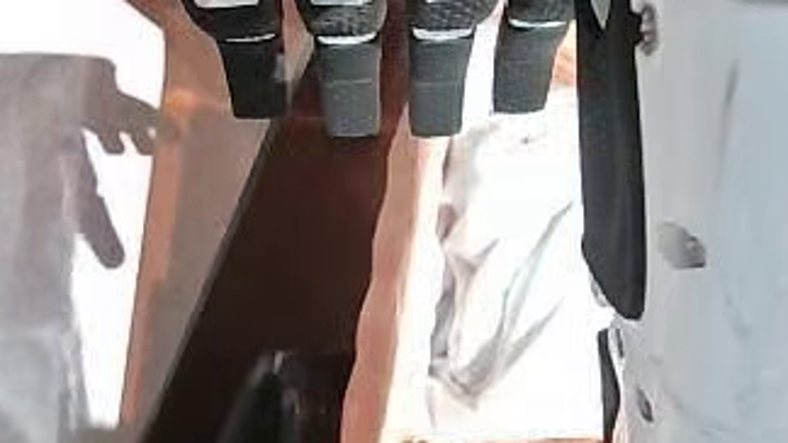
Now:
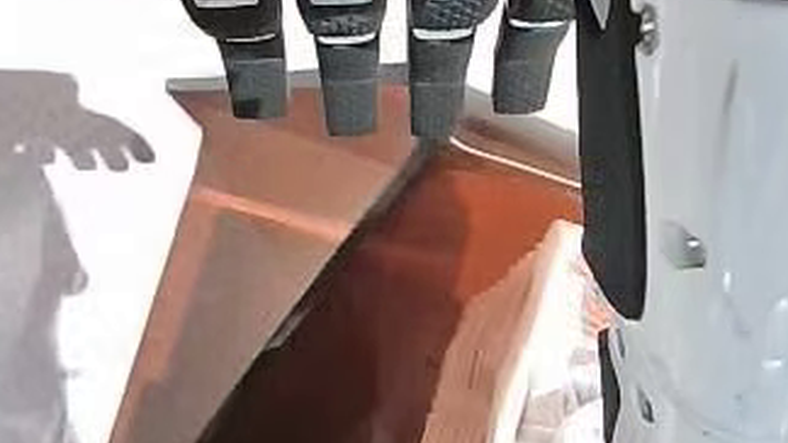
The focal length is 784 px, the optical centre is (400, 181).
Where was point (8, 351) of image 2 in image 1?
[12, 269]
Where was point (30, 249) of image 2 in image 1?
[12, 170]
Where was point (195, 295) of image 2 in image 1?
[188, 193]
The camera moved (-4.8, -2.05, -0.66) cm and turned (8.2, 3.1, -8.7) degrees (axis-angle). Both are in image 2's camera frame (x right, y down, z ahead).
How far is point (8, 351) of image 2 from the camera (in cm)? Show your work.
Match in image 1: (12, 269)
Lens distortion: small
With the camera's turn undone = (12, 269) rotated by (-8.2, -3.1, 8.7) degrees = (-70, 322)
Parallax in x = -70 − 8 = -78 px
Pixels from centre = -70 − 400 = -470 px
Depth = (focal length × move right − pixels from centre × move ahead) ÷ parallax = (784 × (-4.8) − (-470) × (-0.66)) ÷ (-78) = (-3763.2 − 310.2) ÷ (-78) = -4073.4 ÷ (-78) = 52.2 cm
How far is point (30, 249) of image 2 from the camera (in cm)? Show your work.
Match in image 1: (12, 170)
Lens distortion: small
With the camera's turn undone = (12, 170) rotated by (-8.2, -3.1, 8.7) degrees = (-46, 220)
Parallax in x = -46 − 30 = -76 px
Pixels from centre = -46 − 400 = -446 px
Depth = (focal length × move right − pixels from centre × move ahead) ÷ parallax = (784 × (-4.8) − (-446) × (-0.66)) ÷ (-76) = (-3763.2 − 294.36) ÷ (-76) = -4057.56 ÷ (-76) = 53.4 cm
